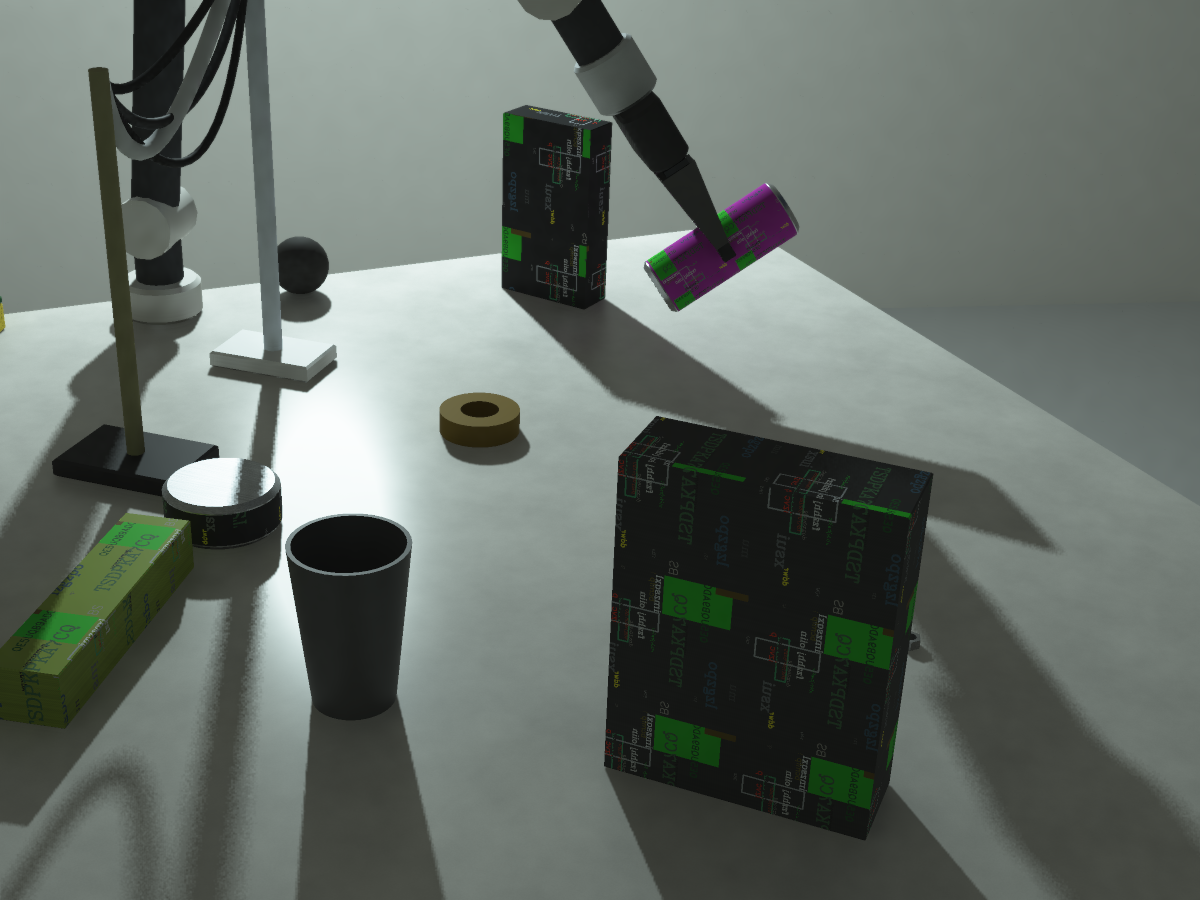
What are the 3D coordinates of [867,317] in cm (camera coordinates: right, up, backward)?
(26.6, 13.2, -163.7)

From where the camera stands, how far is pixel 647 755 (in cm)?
95.7

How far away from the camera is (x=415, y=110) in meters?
3.842

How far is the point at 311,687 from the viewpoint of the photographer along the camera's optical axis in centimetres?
101.0

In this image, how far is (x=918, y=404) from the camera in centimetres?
145.4

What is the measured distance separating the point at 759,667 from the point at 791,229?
620 mm

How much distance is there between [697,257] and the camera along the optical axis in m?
1.428

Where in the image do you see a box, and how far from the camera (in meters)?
[92,619], 1.025 meters

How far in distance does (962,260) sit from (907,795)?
341.7cm

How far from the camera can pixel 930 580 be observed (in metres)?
1.181

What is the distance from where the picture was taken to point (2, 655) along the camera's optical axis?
986mm

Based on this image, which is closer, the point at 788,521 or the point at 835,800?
the point at 788,521

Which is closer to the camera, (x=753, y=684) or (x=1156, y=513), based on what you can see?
(x=753, y=684)

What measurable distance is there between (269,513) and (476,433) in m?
0.211

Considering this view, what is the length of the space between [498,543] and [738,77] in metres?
2.906

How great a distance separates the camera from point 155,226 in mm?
1510

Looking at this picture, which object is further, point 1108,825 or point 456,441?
point 456,441

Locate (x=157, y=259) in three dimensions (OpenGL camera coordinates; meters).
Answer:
(-0.412, 0.178, -1.537)
